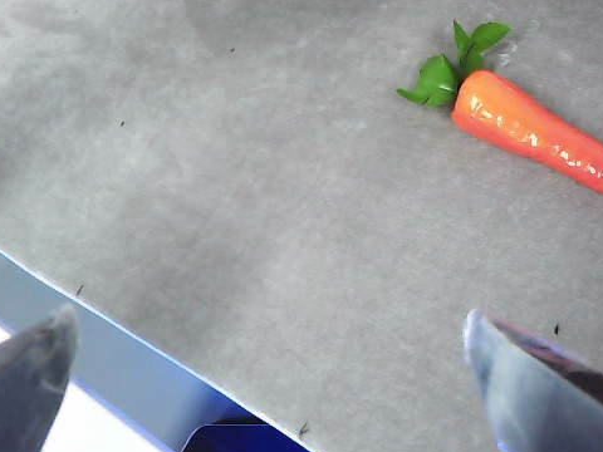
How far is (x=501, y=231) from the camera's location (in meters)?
0.37

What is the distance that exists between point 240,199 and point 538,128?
0.21 metres

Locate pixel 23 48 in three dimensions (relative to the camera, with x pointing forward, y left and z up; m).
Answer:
(0.601, 0.301, 0.193)

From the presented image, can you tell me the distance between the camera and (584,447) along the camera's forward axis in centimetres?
9.6

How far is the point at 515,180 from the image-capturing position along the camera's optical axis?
0.38 m

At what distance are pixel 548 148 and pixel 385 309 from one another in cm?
14.2

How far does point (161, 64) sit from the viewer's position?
0.53 meters

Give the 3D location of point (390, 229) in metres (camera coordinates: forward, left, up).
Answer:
(0.392, -0.061, -0.002)

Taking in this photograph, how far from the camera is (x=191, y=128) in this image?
1.580 feet

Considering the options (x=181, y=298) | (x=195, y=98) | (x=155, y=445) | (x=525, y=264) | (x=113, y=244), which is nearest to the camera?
(x=525, y=264)

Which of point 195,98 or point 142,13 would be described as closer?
point 195,98

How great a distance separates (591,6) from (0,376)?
0.44m

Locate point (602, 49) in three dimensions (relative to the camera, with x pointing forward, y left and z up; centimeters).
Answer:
(39.4, -20.4, 12.0)

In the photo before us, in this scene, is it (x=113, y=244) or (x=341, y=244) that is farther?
(x=113, y=244)

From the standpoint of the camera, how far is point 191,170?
0.46 meters

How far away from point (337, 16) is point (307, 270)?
226 millimetres

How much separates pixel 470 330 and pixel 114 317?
0.35 m

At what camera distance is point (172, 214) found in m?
0.45

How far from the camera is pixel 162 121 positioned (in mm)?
496

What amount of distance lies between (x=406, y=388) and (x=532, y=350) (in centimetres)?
24.8

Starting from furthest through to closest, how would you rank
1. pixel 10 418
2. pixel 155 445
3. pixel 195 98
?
pixel 195 98, pixel 155 445, pixel 10 418

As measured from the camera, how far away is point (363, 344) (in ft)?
1.21

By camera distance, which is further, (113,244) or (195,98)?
(195,98)
